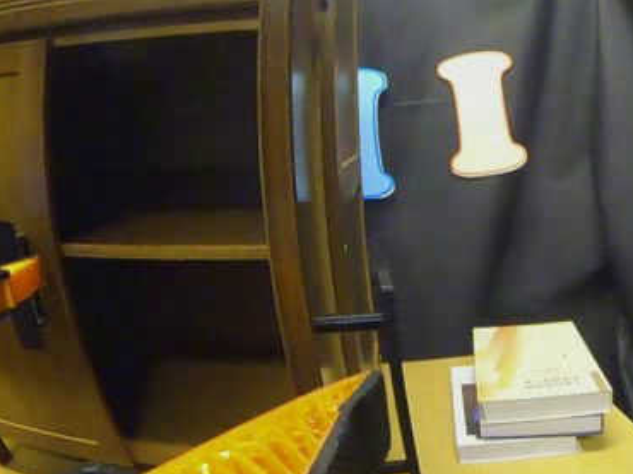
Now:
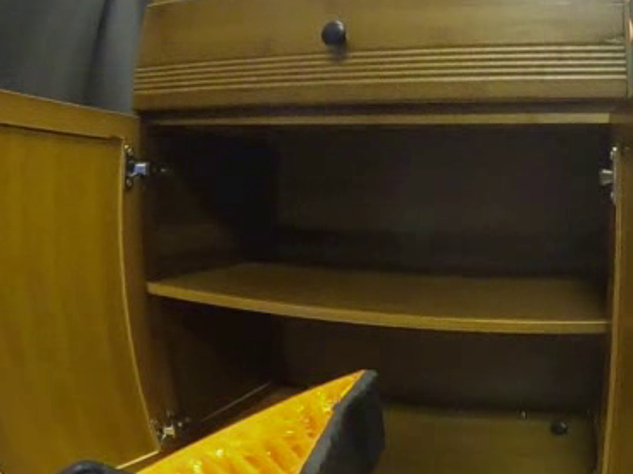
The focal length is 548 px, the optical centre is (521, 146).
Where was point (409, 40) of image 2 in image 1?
out of view
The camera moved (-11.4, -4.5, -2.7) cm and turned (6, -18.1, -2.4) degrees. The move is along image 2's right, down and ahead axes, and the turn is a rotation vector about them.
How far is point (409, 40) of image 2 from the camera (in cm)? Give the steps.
Match in image 1: out of view, so can't triangulate
Depth by eye ≈ 49.8 cm
